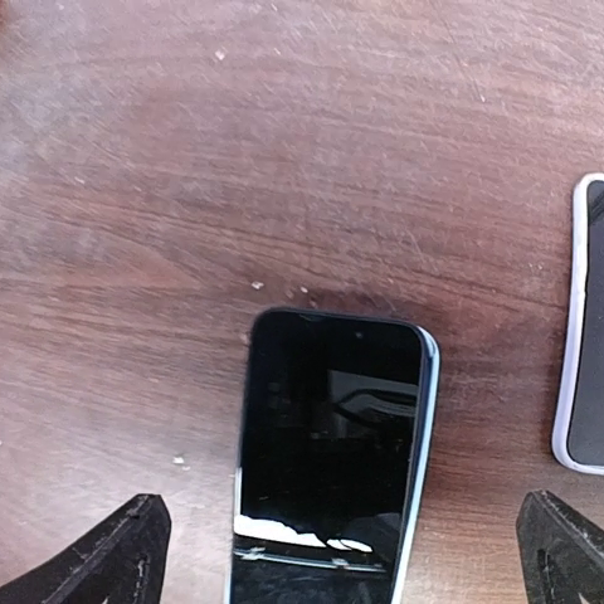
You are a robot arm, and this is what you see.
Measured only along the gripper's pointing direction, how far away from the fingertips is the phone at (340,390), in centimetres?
7.4 centimetres
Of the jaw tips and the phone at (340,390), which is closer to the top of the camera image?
the phone at (340,390)
